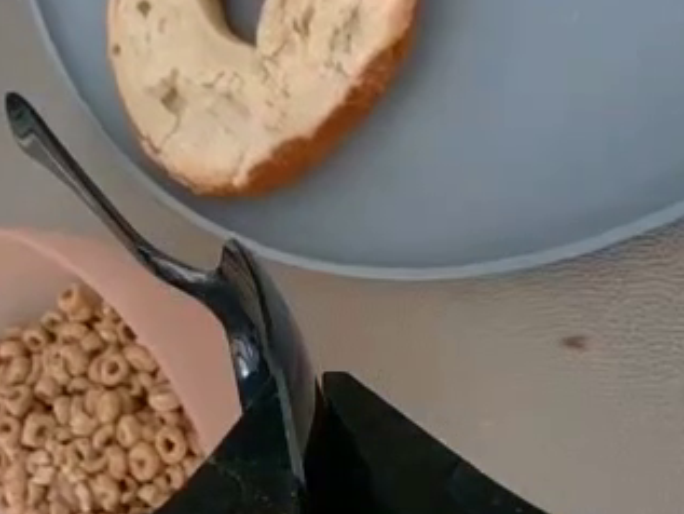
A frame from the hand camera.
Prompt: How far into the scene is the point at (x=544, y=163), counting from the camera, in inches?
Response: It's roughly 6.5 inches from the lens.

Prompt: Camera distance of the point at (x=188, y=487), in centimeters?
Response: Somewhere near 6.7 centimeters.

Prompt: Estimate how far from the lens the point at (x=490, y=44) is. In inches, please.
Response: 6.8 inches.

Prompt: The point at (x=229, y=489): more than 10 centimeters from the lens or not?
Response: No

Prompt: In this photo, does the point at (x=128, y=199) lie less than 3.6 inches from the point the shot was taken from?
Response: No

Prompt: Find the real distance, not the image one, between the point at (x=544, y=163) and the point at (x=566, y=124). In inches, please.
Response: Close to 0.4 inches.

